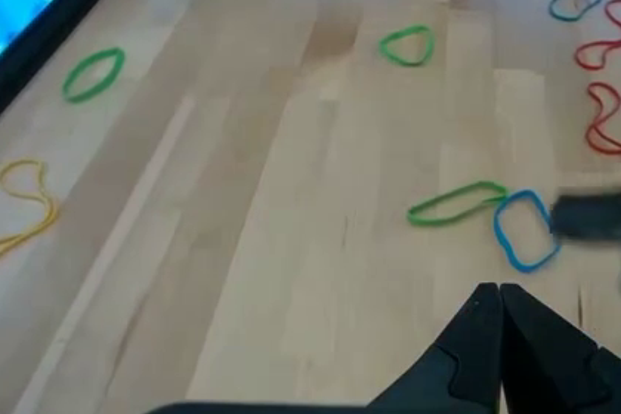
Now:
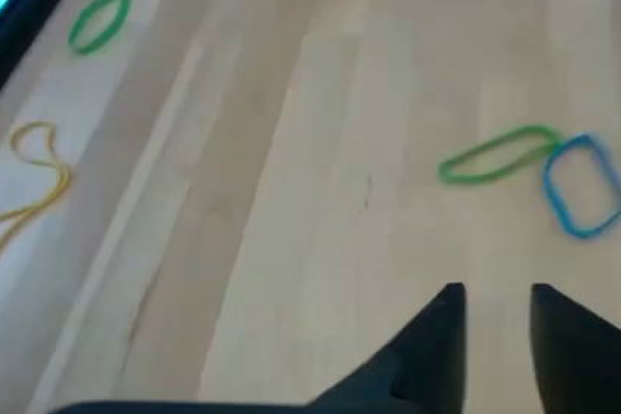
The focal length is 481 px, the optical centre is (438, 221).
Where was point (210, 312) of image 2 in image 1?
[199, 332]
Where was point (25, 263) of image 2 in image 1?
[10, 288]
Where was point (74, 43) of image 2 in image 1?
[67, 92]
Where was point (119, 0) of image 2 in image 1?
[114, 57]
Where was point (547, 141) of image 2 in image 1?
[496, 193]
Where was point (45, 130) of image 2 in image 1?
[34, 167]
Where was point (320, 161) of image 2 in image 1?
[302, 204]
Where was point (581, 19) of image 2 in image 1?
[522, 101]
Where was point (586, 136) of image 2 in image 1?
[527, 191]
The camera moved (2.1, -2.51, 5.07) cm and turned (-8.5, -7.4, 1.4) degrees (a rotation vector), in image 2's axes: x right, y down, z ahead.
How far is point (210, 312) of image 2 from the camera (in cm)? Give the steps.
Same point in image 1: (199, 332)
Lens distortion: small
Without the rotation = (199, 332) rotated by (8.5, 7.4, -1.4) degrees = (278, 260)
Shift in x = 278 − 210 = 68 px
Pixels from centre = 278 − 438 = -160 px
Depth = (focal length × move right − pixels from centre × move ahead) / shift = (481 × 2.1 − (-160) × 5.07) / 68 = (1010.1 − (-811.2)) / 68 = 1821.3 / 68 = 26.8 cm
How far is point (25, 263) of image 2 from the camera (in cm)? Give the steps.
Same point in image 1: (10, 288)
Lens distortion: too large to triangulate
Depth by eye ≈ 29.8 cm
